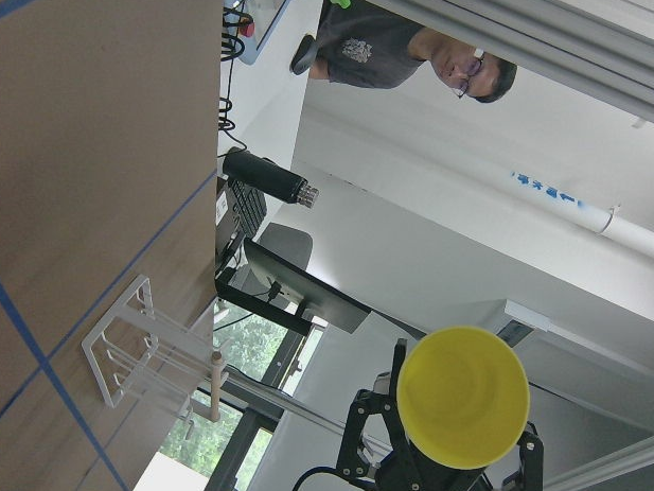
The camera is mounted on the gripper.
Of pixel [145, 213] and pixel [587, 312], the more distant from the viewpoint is pixel [587, 312].
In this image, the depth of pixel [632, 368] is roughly 254.9 cm.
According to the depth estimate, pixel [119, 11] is 44.9 cm from the camera.
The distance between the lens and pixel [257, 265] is 119.9 cm.
